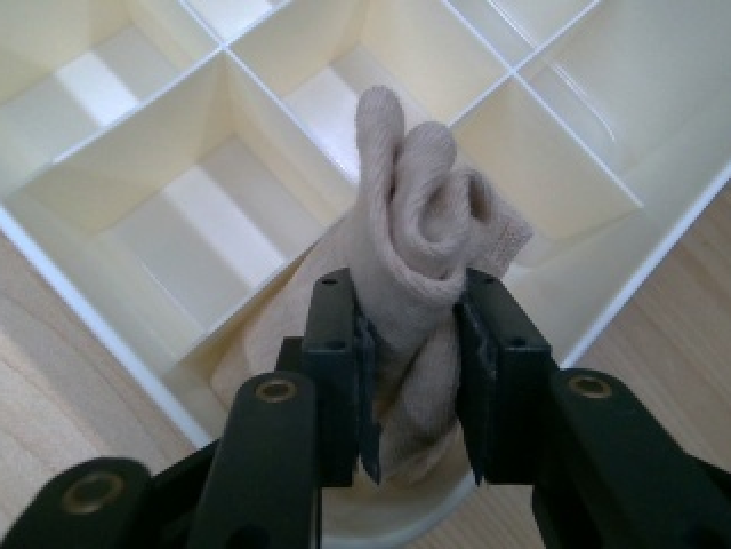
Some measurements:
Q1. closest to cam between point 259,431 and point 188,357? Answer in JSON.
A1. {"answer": "point 259,431"}

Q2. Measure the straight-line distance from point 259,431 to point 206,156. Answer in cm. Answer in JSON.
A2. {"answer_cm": 13.8}

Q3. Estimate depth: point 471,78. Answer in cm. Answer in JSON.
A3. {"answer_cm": 16.7}

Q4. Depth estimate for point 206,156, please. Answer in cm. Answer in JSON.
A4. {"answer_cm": 17.6}

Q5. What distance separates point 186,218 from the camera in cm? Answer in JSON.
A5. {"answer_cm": 17.0}

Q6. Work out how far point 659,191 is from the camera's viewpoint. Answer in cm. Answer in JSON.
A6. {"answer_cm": 15.0}

